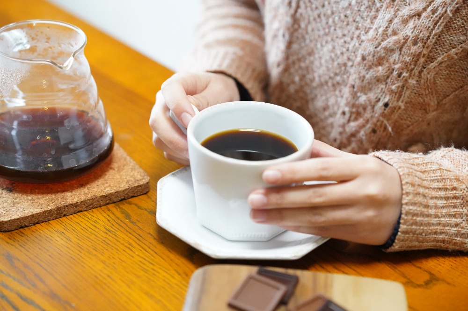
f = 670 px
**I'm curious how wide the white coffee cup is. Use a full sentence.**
Side to side, the width of the white coffee cup is about 83 millimetres.

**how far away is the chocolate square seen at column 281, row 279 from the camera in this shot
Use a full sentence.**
The depth at the chocolate square seen at column 281, row 279 is 425 millimetres.

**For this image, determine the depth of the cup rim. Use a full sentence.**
The range from the camera to the cup rim is 431 millimetres.

